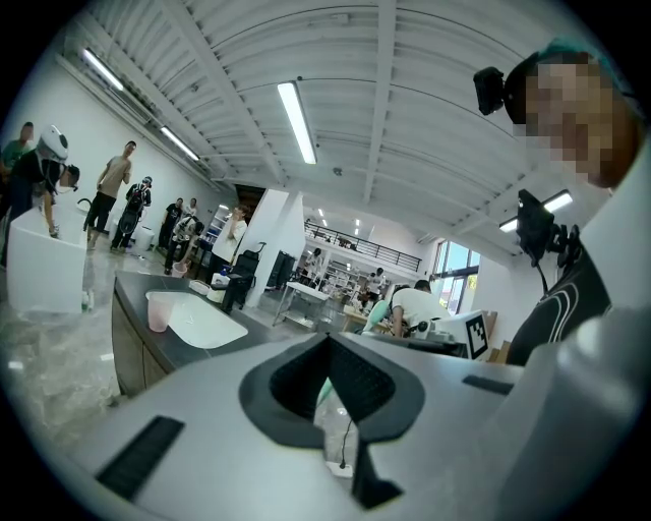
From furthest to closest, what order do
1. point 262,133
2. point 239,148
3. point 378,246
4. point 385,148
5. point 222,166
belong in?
point 378,246 > point 222,166 > point 239,148 > point 262,133 > point 385,148

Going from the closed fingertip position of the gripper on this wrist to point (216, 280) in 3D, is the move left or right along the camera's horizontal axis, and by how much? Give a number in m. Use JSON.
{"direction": "left", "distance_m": 0.557}

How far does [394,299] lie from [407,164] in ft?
5.905

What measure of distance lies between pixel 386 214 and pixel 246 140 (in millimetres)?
3000

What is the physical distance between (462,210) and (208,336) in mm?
3375

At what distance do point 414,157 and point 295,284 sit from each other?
8.436ft

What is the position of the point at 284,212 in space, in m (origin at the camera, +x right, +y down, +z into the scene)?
(-0.877, -0.993, 3.094)

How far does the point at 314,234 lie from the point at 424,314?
3822 millimetres

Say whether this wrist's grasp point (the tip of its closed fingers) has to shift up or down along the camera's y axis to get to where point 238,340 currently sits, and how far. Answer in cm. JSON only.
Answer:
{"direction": "down", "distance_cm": 23.9}

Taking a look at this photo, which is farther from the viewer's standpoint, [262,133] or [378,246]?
[378,246]

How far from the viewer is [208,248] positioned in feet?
9.127

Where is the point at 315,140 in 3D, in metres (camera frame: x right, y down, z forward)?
(-0.151, -1.752, 1.942)

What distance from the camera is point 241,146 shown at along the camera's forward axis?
2435 millimetres

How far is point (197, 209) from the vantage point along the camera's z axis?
379.0 centimetres

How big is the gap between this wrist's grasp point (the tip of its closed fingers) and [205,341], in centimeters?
51.2

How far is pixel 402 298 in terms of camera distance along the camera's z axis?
4.776 feet

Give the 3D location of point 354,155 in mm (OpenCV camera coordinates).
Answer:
(416, -1531, 1987)

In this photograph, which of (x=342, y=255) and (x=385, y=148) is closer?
(x=385, y=148)

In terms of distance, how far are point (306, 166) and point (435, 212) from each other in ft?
8.418

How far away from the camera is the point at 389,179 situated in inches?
87.33

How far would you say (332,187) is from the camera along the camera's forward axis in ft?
9.781

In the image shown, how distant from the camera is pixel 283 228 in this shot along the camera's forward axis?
3.048 m

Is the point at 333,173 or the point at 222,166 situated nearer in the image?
the point at 333,173

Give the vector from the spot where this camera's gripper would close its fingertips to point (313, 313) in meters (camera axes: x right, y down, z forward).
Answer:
(-0.227, 0.922, 2.536)

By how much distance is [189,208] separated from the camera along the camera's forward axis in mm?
3486

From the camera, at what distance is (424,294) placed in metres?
1.382

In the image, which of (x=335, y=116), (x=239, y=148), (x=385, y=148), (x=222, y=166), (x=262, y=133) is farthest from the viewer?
(x=222, y=166)
